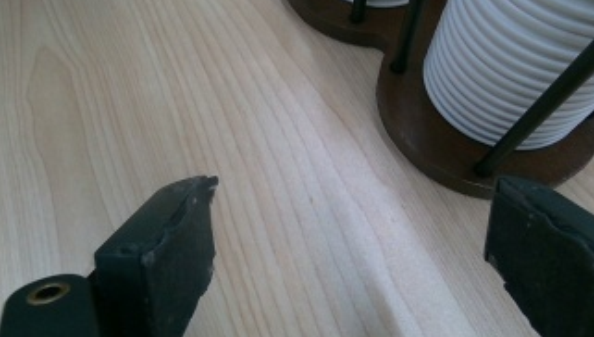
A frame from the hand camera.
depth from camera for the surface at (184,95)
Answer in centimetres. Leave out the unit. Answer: 20.7
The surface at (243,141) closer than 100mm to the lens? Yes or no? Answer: no
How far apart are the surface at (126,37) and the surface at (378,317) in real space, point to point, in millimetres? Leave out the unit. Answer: 193
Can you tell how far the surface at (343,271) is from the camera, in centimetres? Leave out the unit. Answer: 16.4
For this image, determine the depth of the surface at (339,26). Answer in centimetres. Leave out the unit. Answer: 21.2
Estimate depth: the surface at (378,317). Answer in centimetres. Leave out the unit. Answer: 15.6
